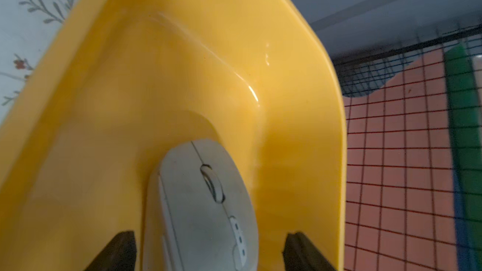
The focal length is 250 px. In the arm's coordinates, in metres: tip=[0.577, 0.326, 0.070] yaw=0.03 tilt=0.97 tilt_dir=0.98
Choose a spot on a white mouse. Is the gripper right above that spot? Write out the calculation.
White mouse: pixel (203, 193)
Spot straight below the gripper: (194, 238)
Gap right in the picture ~ 0.006 m
Gap up in the picture ~ 0.017 m
Picture right, in the arm's axes = (cos(yaw), sin(yaw)) = (cos(0.03), sin(0.03)) = (1.000, 0.030)
Picture up, in the arm's axes = (-sin(yaw), cos(yaw)) = (-0.030, 1.000)
Move = gap right * picture right + gap up * picture up = 0.006 * (1.000, 0.030) + 0.017 * (-0.030, 1.000) = (0.005, 0.017) m
Goal = tip + move = (0.577, 0.326) + (0.005, 0.017) = (0.582, 0.343) m
Distance to move = sqrt(0.005**2 + 0.017**2) = 0.018 m
Lined up (within 0.02 m)? 0.018 < 0.02, so yes
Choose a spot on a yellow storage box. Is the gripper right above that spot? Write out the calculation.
Yellow storage box: pixel (176, 59)
Spot straight below the gripper: (194, 238)
Gap right in the picture ~ 0.004 m
Gap up in the picture ~ 0.088 m
Picture right, in the arm's axes = (cos(yaw), sin(yaw)) = (cos(0.03), sin(0.03)) = (1.000, 0.030)
Picture up, in the arm's axes = (-sin(yaw), cos(yaw)) = (-0.030, 1.000)
Move = gap right * picture right + gap up * picture up = 0.004 * (1.000, 0.030) + 0.088 * (-0.030, 1.000) = (0.001, 0.088) m
Goal = tip + move = (0.577, 0.326) + (0.001, 0.088) = (0.578, 0.414) m
Distance to move = sqrt(0.001**2 + 0.088**2) = 0.088 m
Lined up (within 0.02 m)? 0.088 >= 0.02, so no
